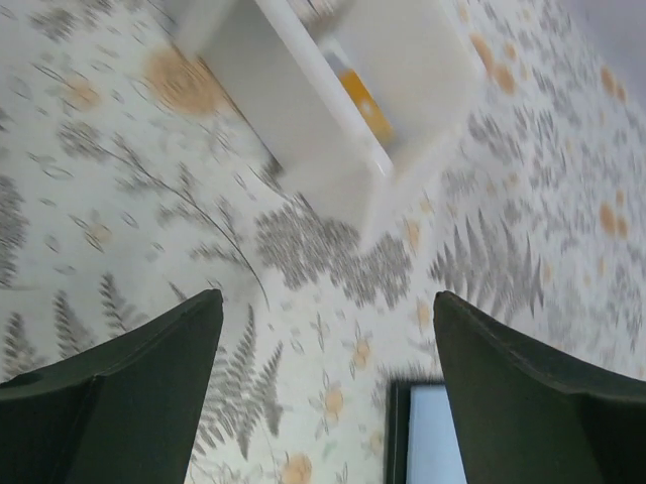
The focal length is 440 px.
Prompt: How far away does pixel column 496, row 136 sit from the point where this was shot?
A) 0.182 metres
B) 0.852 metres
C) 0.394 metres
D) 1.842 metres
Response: C

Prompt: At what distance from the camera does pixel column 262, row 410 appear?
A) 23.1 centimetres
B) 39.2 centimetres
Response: A

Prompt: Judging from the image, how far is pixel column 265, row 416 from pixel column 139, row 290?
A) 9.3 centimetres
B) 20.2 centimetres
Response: A

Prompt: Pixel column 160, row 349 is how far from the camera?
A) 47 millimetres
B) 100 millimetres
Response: B

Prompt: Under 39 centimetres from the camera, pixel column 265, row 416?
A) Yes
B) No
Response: A

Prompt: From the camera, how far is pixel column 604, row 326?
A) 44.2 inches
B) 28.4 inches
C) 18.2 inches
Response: C

